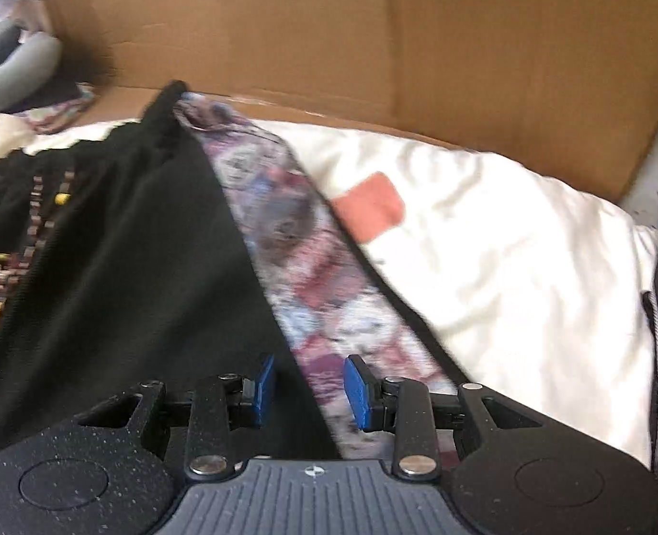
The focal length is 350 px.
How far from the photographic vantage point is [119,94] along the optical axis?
0.456 metres

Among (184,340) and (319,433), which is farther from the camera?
(184,340)

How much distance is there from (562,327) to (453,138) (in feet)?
0.631

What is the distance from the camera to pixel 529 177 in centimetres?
21.9

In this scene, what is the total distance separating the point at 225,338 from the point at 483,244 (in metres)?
0.156

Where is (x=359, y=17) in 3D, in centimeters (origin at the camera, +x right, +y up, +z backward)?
(2.7, 20.7, -23.9)

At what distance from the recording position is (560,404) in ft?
0.458

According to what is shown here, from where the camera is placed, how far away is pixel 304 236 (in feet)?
0.666

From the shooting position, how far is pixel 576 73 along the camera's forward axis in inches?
6.88

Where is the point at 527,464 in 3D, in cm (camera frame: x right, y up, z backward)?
(3.7, -3.6, -5.0)

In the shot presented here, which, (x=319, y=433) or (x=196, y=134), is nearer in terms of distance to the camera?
(x=319, y=433)

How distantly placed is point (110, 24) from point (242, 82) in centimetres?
30.0

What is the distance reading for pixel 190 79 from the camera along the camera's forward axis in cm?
40.5

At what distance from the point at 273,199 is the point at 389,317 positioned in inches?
4.02

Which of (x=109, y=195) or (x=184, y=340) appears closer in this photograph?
(x=184, y=340)

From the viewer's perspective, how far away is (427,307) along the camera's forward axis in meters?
0.182

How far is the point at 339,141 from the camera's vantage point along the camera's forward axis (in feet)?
0.885

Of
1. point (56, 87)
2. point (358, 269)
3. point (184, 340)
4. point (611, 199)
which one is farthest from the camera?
point (56, 87)

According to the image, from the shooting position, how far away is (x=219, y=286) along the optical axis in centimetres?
18.2

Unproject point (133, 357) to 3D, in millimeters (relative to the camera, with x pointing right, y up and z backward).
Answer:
(-101, -46, -160)

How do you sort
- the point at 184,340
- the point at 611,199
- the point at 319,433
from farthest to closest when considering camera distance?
the point at 611,199 → the point at 184,340 → the point at 319,433

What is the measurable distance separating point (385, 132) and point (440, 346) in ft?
0.706

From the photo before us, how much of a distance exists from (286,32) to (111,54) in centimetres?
38.5
